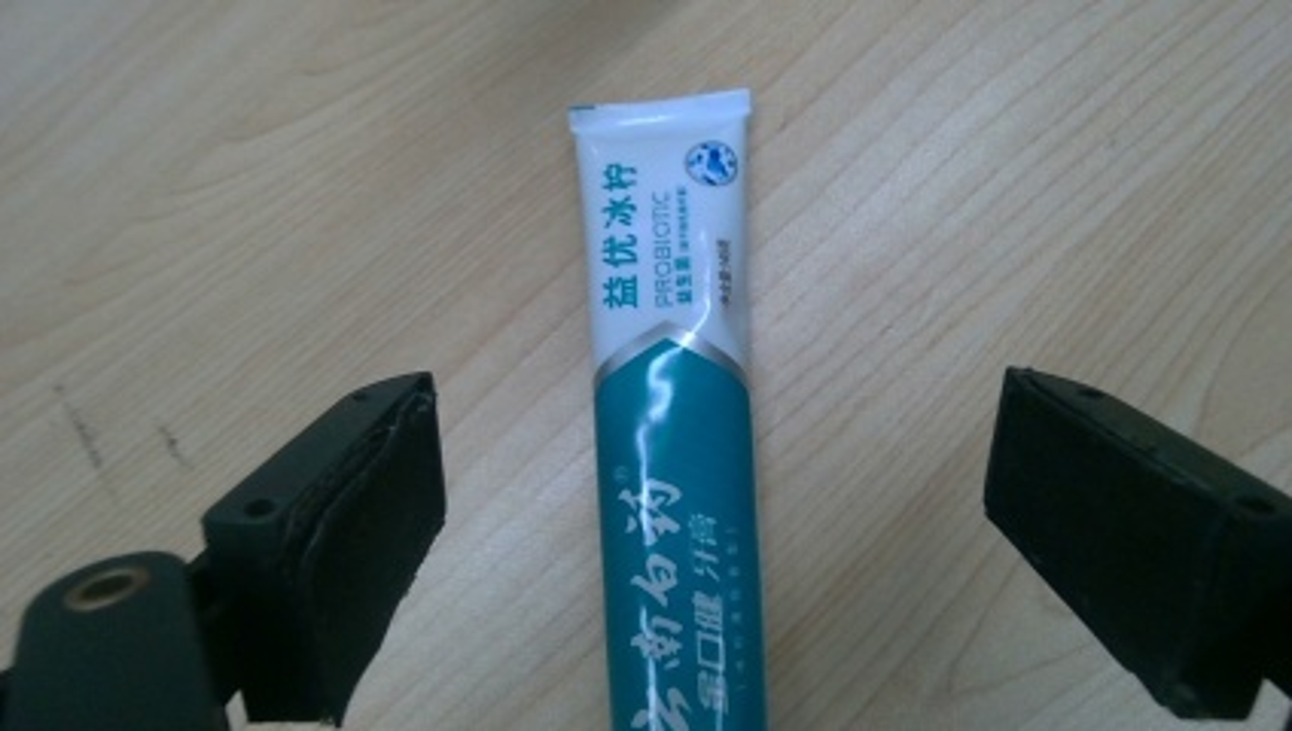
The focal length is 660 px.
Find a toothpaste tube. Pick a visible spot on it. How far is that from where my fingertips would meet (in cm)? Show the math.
Where the fingertips would meet: at (702, 409), depth ≈ 11.4 cm
Toothpaste tube: at (662, 147), depth ≈ 16.3 cm
Ahead = object depth − fingertip depth = 16.3 − 11.4 = 4.9 cm
Right of the fingertips ≈ -0.6 cm
Down from the fingertips ≈ -6.1 cm
Distance = √(ahead² + right² + down²) = √(4.9² + (-0.6)² + (-6.1)²) = 7.8 cm
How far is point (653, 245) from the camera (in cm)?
15.4
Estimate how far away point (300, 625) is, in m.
0.06
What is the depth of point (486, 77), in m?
0.19
